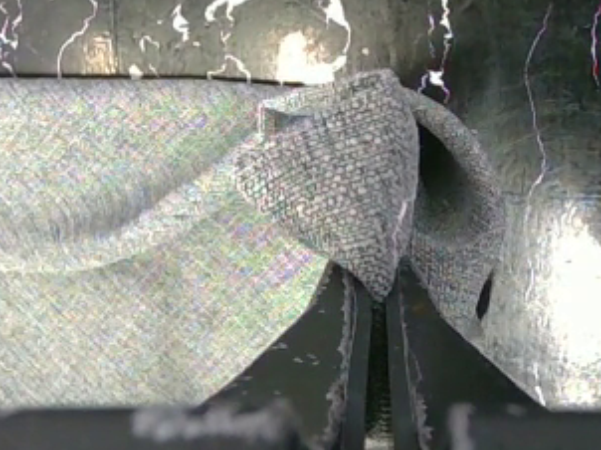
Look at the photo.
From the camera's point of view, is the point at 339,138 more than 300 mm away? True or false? False.
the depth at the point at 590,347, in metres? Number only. 0.290
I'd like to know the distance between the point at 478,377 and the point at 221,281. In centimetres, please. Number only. 26.0
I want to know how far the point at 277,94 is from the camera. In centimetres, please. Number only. 30.2
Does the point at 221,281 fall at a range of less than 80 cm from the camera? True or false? True.
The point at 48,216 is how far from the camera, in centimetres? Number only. 36.2
